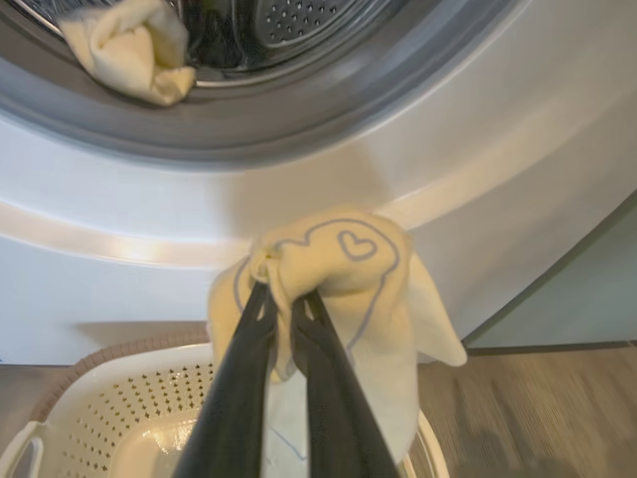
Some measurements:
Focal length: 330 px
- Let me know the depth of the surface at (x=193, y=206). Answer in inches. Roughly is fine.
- From where the picture was taken, the surface at (x=193, y=206) is about 8 inches away.
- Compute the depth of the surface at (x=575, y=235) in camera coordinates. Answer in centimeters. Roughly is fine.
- From the lens, the surface at (x=575, y=235) is about 28 centimeters away.
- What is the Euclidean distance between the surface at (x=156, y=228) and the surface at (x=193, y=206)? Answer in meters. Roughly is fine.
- Measured in 3D, the distance from the surface at (x=156, y=228) to the surface at (x=193, y=206) is 0.03 meters.
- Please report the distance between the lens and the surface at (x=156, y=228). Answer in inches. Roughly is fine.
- From the lens, the surface at (x=156, y=228) is about 9 inches away.
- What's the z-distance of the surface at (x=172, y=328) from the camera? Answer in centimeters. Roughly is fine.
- Seen from the camera, the surface at (x=172, y=328) lies at a depth of 31 centimeters.
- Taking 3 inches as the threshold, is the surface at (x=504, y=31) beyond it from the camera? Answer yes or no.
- yes
